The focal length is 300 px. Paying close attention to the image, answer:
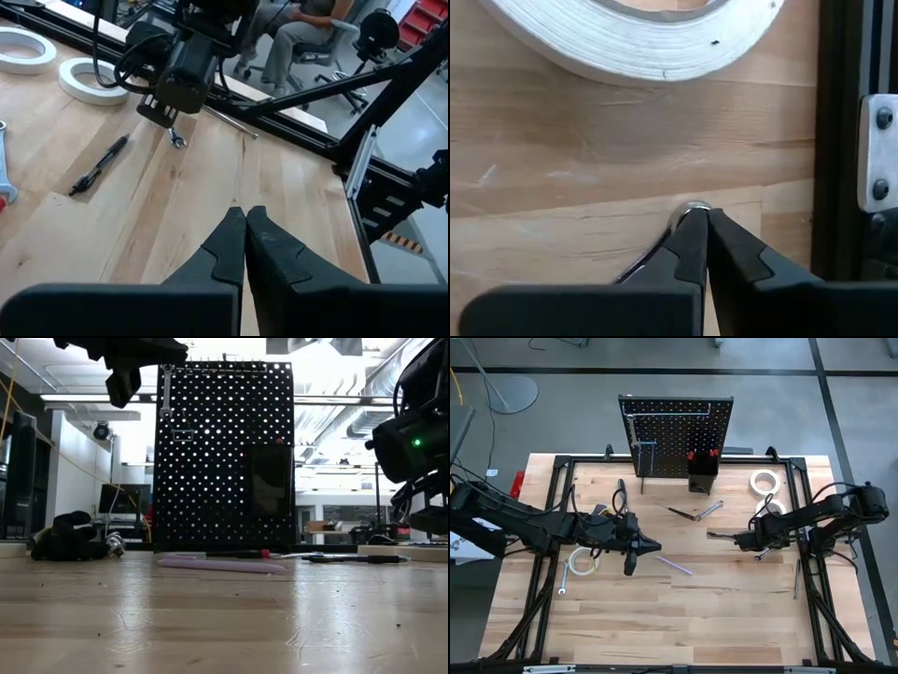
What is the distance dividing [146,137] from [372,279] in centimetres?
40.8

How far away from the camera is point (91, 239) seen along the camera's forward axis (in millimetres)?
320

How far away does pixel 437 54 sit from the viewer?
496 millimetres

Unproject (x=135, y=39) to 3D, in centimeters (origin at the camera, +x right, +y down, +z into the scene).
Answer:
(-11.9, -17.4, 40.7)

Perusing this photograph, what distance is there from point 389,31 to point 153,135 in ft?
10.260

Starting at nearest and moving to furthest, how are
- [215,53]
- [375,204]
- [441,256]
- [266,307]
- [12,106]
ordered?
[266,307] → [215,53] → [12,106] → [375,204] → [441,256]

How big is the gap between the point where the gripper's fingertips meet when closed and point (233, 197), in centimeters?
34.8

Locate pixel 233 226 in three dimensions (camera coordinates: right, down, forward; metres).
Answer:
(0.003, 0.017, 0.087)

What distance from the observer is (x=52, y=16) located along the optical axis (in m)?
0.592

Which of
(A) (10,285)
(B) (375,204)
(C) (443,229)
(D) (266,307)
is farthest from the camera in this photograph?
(C) (443,229)

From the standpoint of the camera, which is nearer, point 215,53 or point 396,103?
point 215,53

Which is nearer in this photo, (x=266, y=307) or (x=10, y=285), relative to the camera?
(x=266, y=307)

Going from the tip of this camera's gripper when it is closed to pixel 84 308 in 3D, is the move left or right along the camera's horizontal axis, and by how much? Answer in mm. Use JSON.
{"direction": "left", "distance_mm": 25}

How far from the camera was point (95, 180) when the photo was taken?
0.376 metres

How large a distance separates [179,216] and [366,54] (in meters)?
3.250

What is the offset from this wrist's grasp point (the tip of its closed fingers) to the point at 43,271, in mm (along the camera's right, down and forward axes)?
(-178, 77, 169)

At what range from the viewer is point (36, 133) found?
39.0 cm

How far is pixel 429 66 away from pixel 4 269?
650 mm

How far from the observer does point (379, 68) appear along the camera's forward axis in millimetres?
535

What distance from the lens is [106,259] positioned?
31.2 cm

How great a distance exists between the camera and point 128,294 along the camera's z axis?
3.4cm

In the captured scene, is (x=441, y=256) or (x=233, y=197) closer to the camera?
(x=233, y=197)

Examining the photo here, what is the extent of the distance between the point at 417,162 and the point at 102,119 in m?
3.225

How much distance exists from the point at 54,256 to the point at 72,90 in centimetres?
27.9

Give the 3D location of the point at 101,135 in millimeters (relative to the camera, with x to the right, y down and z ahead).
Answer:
(-179, -47, 436)

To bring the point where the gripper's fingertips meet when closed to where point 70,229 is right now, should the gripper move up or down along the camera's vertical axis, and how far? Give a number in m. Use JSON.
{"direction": "down", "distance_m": 0.045}

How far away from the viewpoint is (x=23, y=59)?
45.8 cm
